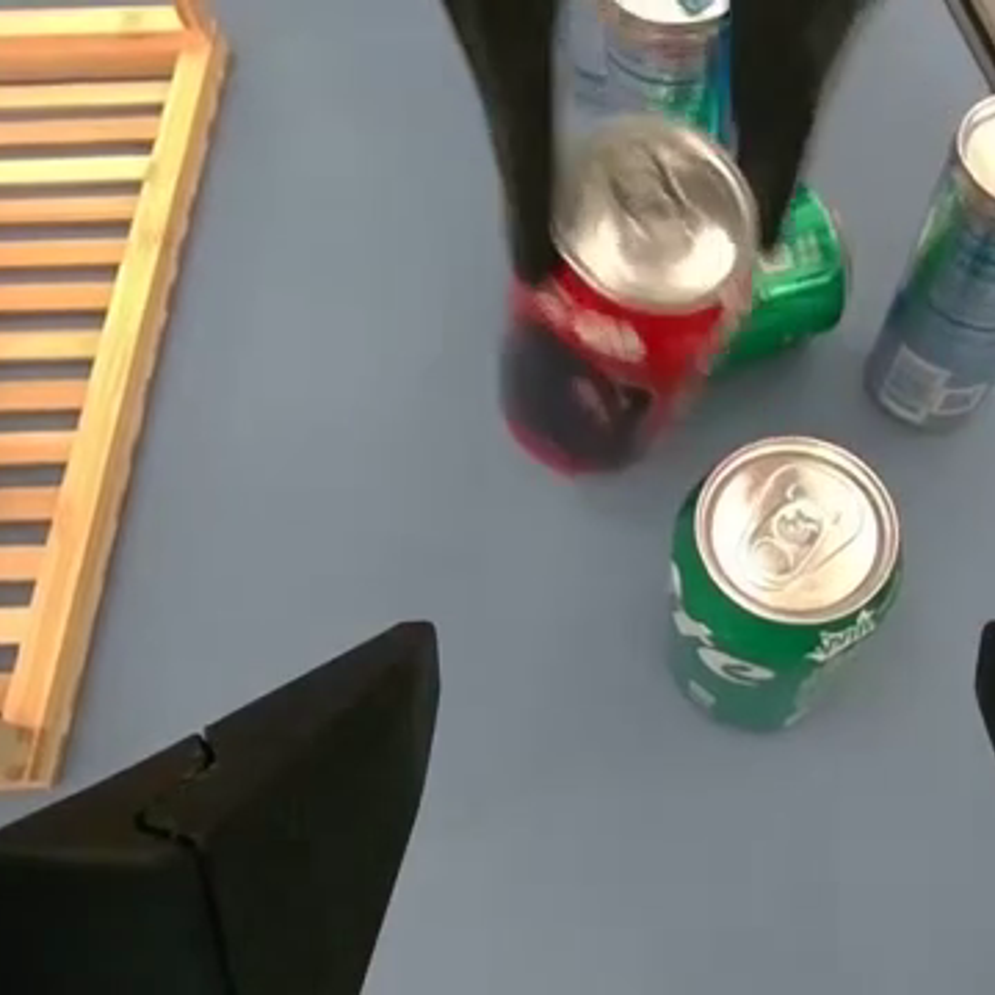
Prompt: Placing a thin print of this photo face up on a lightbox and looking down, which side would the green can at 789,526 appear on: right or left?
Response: right

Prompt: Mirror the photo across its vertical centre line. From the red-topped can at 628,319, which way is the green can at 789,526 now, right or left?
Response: left

